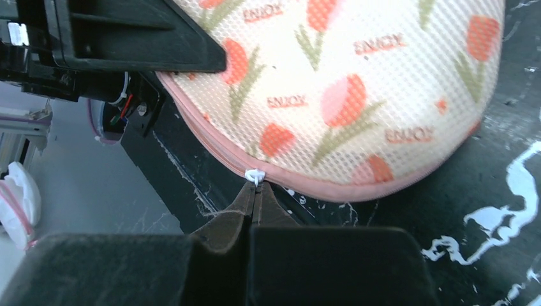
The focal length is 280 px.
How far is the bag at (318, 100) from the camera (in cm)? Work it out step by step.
True span ≈ 16.9 cm
Opposite edges: (175, 100), (488, 100)
Apparent span = 488 − 175 = 313 px
Depth = focal length × true span ÷ apparent span = 280 × 16.9 ÷ 313 = 15.1 cm
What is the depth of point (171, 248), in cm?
3.2
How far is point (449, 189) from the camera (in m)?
0.178
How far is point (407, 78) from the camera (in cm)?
13.1
